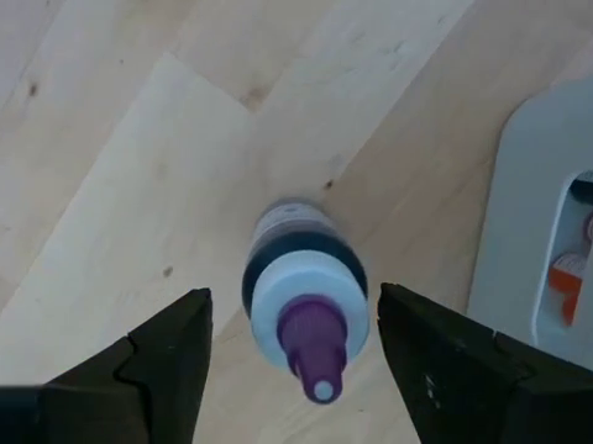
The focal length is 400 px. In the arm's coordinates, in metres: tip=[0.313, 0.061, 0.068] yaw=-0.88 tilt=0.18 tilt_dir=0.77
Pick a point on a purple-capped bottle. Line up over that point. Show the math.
Purple-capped bottle: pixel (305, 306)
Spot straight below the gripper: (292, 295)
Offset right in the image ≈ 0.001 m
Offset up in the image ≈ 0.003 m
Image right, in the arm's axes = (cos(yaw), sin(yaw)) = (cos(-0.88), sin(-0.88)) = (0.637, -0.771)
Image up, in the arm's axes = (-sin(yaw), cos(yaw)) = (0.771, 0.637)
Move = offset right × image right + offset up × image up = 0.001 × (0.637, -0.771) + 0.003 × (0.771, 0.637) = (0.003, 0.001) m
Target = tip + move = (0.313, 0.061) + (0.003, 0.001) = (0.316, 0.062) m
Length of the move = √(0.003² + 0.001²) = 0.003 m
Already lined up (within 0.02 m)? 0.003 < 0.02, so yes
